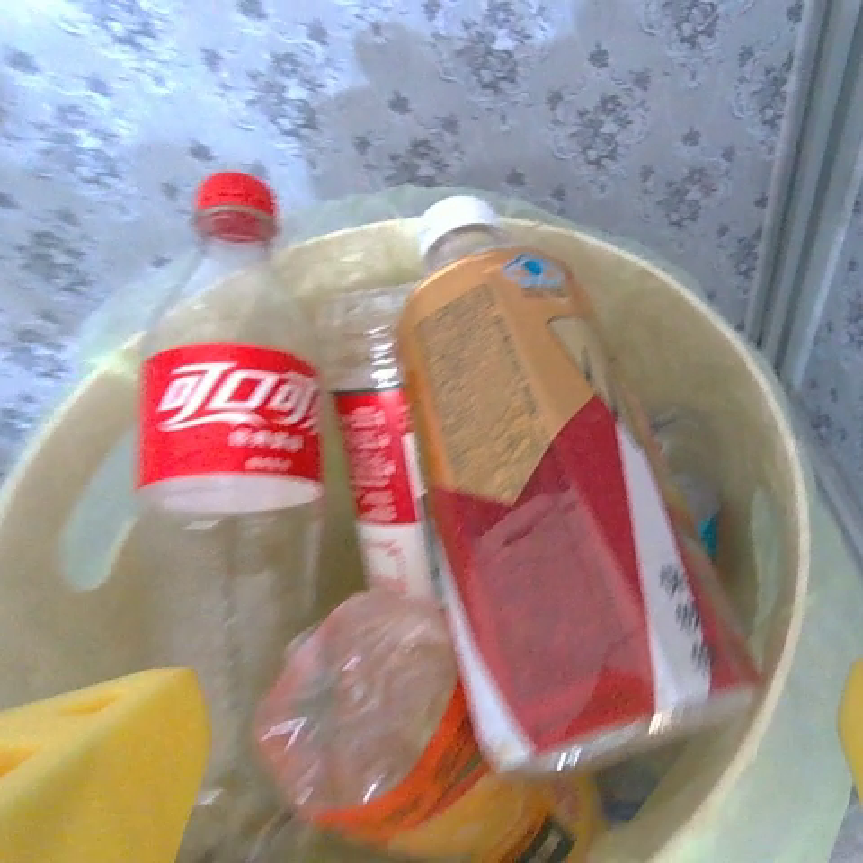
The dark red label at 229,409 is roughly 5.6 centimetres across.
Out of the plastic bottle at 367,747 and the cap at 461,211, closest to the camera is the plastic bottle.
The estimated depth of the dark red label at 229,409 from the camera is 22.5 centimetres.
